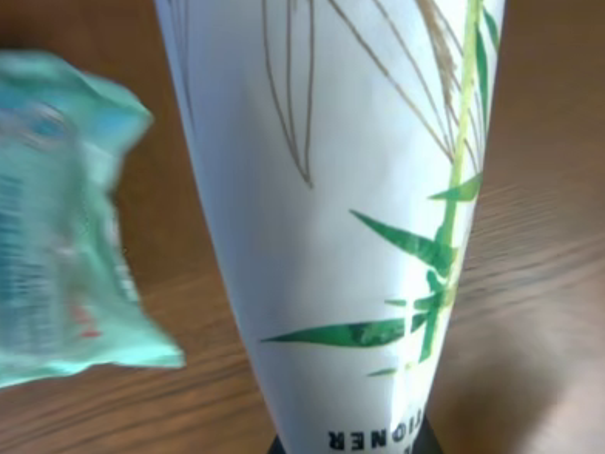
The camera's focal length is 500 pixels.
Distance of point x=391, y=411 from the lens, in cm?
The estimated depth of point x=391, y=411 from the camera is 6.5 cm.

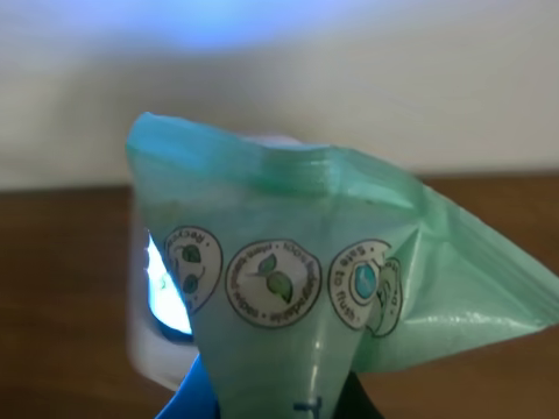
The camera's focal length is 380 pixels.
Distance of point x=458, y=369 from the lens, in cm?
The estimated depth of point x=458, y=369 from the camera is 19.0 cm.

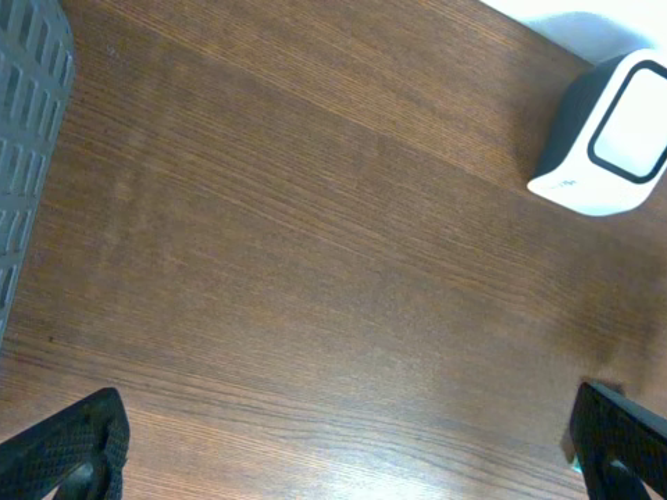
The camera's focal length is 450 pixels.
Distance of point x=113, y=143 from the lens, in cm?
The estimated depth of point x=113, y=143 from the camera is 35.4 cm.

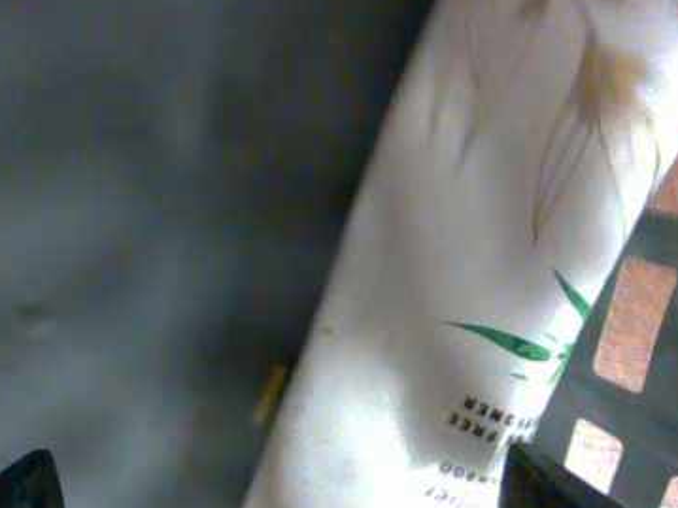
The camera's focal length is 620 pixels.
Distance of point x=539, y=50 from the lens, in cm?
The estimated depth of point x=539, y=50 from the camera is 10.2 cm.

